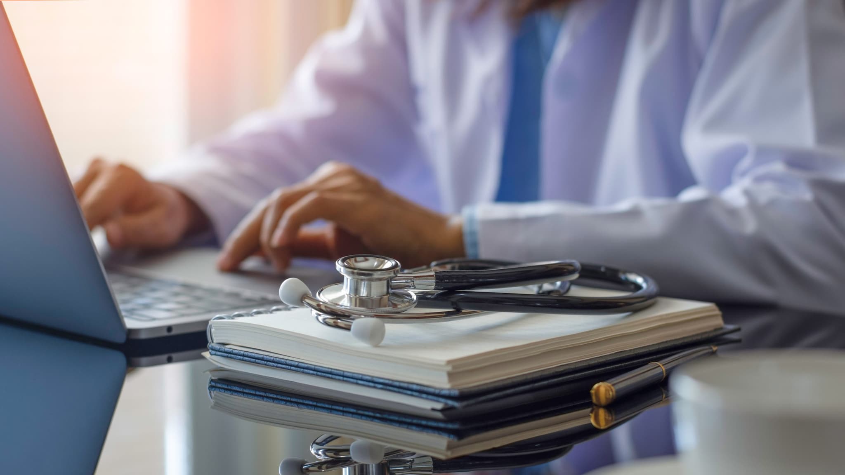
Prompt: Is it the laptop keyboard at pixel (181, 298) or the spiral notebook at pixel (466, 344) that's farther from the camera?
Response: the laptop keyboard

Prompt: How long would a straight line from the stethoscope at pixel (456, 292) to the spiral notebook at pixel (466, 344) be (mm)?
Response: around 45 mm

Prompt: How long is the spiral notebook at pixel (466, 344) at its longest point (mm)?
Response: around 206 mm

Prompt: Please, the length of the notebook at pixel (440, 397) (mm)?
Response: around 207 mm

Prompt: what is distance between the laptop keyboard at pixel (181, 298) and the notebook at pixel (440, 397)
Measure in mm.
Response: around 284 mm

